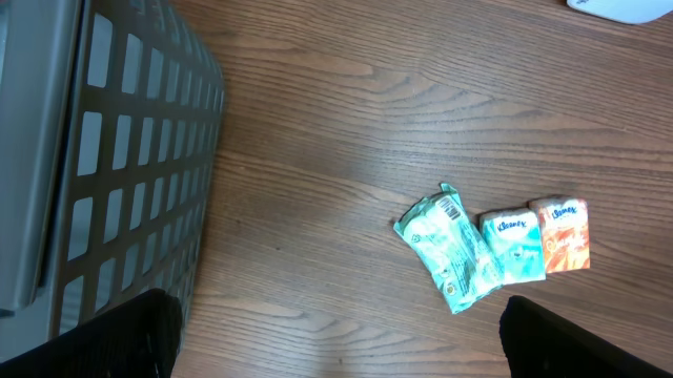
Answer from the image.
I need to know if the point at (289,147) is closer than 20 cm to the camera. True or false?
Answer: false
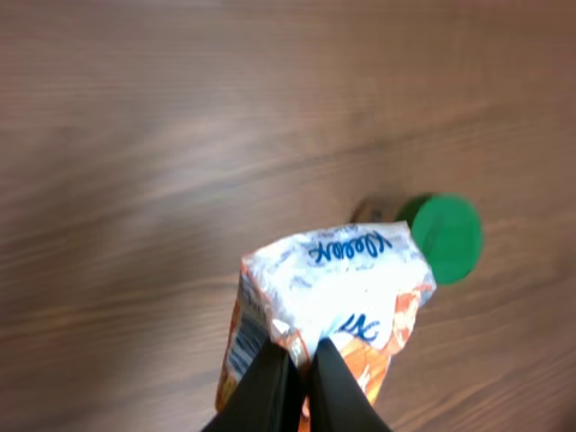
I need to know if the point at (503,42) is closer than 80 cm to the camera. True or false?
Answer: true
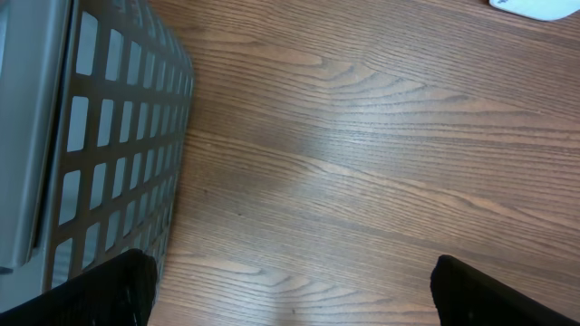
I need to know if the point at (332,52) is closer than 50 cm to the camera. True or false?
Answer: true
